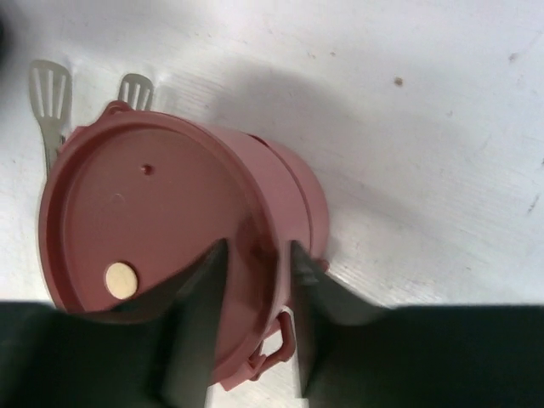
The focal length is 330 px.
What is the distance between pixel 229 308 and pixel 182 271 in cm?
6.7

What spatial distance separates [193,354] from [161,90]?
11.15 inches

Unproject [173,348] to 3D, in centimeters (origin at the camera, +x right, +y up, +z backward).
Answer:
(-2.1, -3.0, -7.1)

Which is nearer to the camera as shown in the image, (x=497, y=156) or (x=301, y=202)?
(x=301, y=202)

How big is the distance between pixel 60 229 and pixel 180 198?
86 mm

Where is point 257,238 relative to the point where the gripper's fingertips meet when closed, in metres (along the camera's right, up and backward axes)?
(0.000, 0.003, -0.001)

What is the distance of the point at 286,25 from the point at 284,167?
140mm

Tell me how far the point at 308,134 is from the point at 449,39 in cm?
12.0

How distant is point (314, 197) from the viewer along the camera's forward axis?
238mm

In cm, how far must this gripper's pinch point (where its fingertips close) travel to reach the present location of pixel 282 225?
1.7

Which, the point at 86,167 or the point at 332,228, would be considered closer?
the point at 86,167

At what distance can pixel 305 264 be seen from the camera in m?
0.114

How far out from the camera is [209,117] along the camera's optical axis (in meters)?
0.301

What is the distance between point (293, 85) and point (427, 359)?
0.268 m

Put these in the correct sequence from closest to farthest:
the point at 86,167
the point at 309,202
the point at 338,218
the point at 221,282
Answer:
1. the point at 221,282
2. the point at 86,167
3. the point at 309,202
4. the point at 338,218

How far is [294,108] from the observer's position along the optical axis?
0.276 m

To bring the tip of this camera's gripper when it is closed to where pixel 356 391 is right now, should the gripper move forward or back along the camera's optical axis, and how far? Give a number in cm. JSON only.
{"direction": "back", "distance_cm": 9.3}

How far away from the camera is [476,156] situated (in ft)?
0.777

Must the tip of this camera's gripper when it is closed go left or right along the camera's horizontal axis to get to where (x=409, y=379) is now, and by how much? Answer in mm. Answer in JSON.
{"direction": "right", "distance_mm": 21}

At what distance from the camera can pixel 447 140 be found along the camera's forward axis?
242mm

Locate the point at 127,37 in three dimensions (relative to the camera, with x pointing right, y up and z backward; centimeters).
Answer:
(-14.1, 16.7, -32.1)

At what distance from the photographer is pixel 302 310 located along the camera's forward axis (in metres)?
0.107

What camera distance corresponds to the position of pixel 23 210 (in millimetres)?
391

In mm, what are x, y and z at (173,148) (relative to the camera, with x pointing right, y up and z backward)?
(-48, 30, -162)

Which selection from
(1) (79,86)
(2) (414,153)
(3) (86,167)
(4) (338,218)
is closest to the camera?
(3) (86,167)

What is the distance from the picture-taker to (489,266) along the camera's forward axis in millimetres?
241

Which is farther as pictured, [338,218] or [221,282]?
[338,218]
